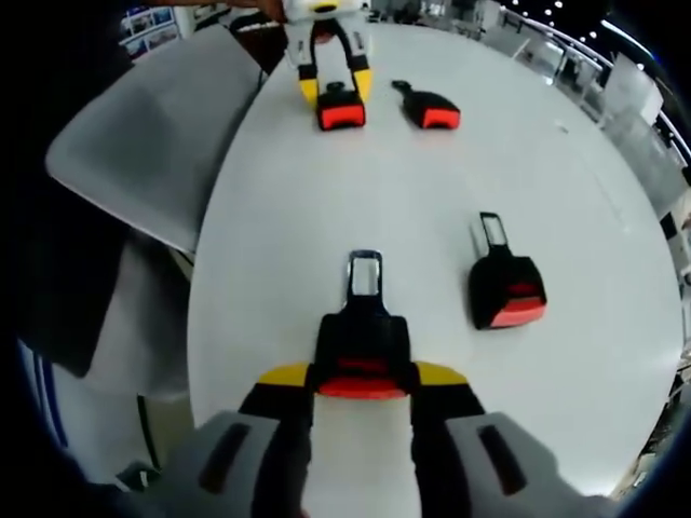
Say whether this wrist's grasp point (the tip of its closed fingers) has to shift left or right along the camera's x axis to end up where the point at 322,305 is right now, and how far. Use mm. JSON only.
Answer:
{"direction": "left", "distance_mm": 24}

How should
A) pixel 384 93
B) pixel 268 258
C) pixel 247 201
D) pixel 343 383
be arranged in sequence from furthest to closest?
pixel 384 93, pixel 247 201, pixel 268 258, pixel 343 383

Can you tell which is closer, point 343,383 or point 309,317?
point 343,383

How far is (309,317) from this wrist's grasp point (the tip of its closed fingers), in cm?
4.5

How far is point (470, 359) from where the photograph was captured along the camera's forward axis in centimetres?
12.5

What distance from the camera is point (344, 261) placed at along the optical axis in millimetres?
155

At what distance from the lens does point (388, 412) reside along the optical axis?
0.12 m

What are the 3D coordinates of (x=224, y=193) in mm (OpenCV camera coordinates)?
(-125, -68, 188)

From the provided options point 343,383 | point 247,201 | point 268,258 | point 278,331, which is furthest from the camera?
point 247,201

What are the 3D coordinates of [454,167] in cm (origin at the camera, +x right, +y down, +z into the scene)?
(9.6, -9.3, 19.0)

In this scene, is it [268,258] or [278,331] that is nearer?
[278,331]

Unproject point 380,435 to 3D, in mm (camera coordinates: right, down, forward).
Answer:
(16, 104, 109)

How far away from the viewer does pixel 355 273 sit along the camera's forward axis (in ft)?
0.50

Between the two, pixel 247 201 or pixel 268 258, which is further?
pixel 247 201

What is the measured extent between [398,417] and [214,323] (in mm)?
140

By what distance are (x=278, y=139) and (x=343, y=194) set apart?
0.12m

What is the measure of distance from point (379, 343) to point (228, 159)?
24.2 centimetres

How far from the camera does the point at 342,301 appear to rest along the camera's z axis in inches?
5.67

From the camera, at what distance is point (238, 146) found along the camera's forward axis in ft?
0.72

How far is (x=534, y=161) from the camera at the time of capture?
0.663ft

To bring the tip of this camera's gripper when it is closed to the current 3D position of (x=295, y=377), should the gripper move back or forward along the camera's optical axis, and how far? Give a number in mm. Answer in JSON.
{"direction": "back", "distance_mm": 39}

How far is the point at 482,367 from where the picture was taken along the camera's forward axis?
0.12m

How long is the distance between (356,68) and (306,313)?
0.856ft

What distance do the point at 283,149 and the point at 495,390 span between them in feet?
0.92

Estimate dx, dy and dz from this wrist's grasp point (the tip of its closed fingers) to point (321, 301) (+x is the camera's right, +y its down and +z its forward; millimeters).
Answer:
(-25, -38, 19)

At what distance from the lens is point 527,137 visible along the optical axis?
0.23 metres

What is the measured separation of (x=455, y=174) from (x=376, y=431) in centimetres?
21.5
